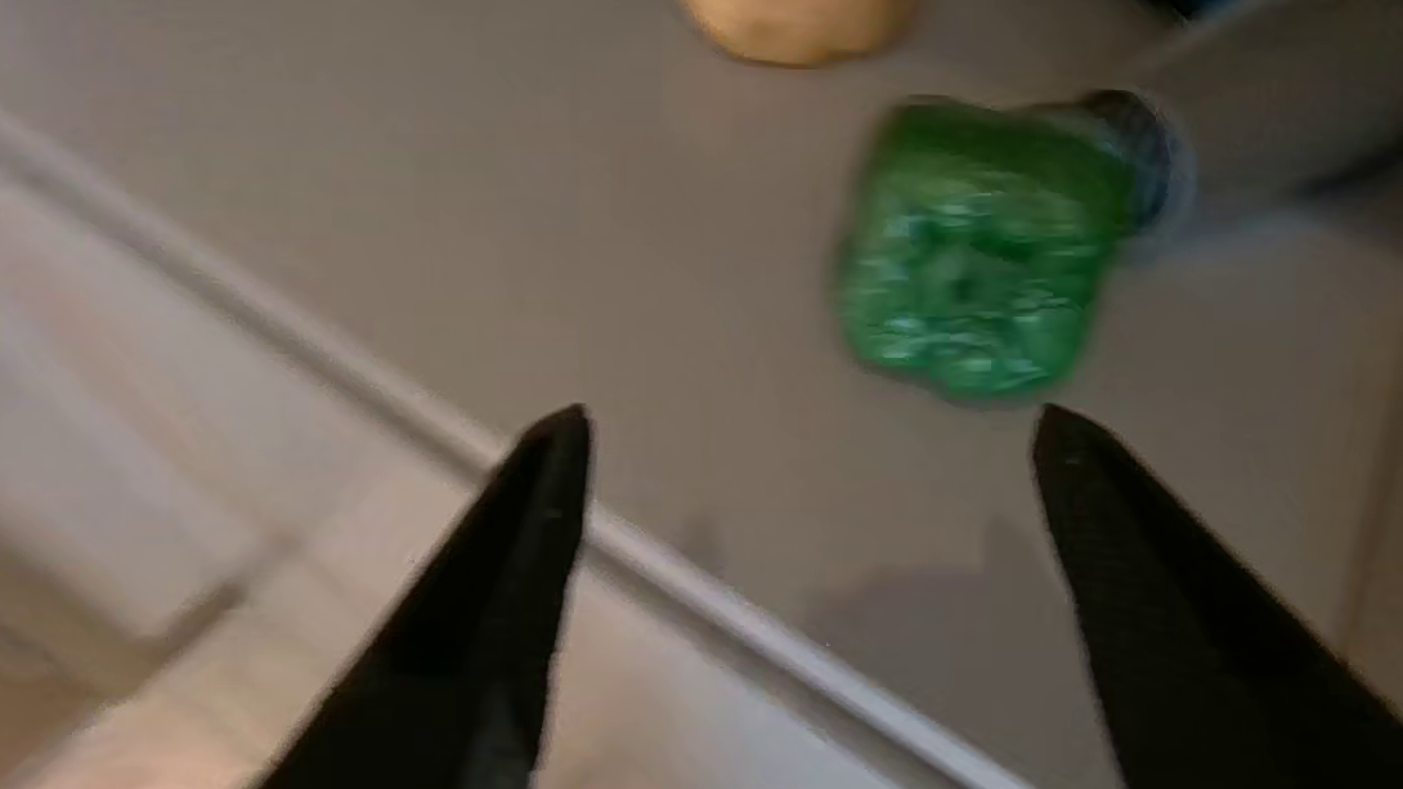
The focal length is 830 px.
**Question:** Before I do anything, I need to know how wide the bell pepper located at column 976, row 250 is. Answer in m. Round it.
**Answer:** 0.07 metres

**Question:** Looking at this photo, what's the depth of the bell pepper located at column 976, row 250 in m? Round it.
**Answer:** 0.22 metres

